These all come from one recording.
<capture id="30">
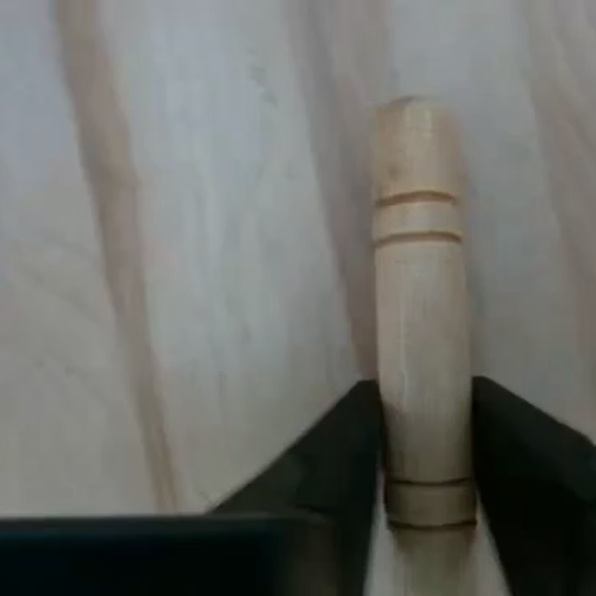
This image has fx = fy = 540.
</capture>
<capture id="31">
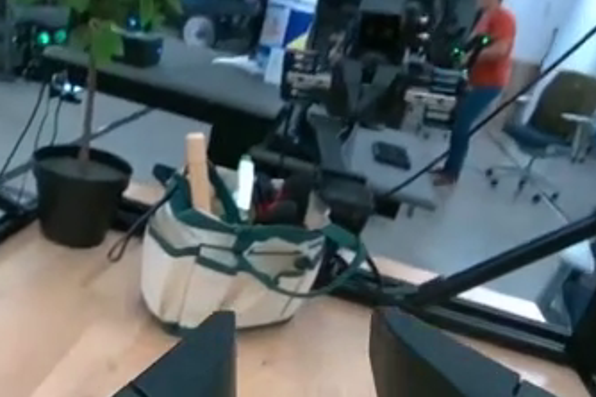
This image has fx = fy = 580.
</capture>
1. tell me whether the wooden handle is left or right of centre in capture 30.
Right.
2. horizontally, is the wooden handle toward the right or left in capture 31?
Left.
